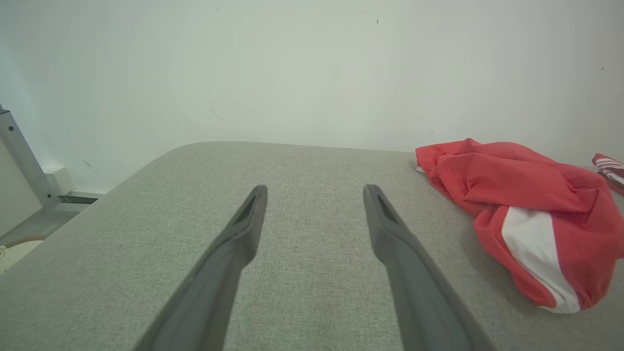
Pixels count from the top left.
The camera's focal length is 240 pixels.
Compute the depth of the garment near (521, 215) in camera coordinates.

22.6 centimetres.

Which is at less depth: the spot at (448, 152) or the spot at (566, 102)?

The spot at (448, 152).

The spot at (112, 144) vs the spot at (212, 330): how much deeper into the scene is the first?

61.9 centimetres.

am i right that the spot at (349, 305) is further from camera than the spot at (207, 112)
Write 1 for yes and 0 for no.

0

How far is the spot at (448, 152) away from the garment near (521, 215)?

15.2 centimetres.

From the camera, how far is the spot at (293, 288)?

21.0 centimetres.

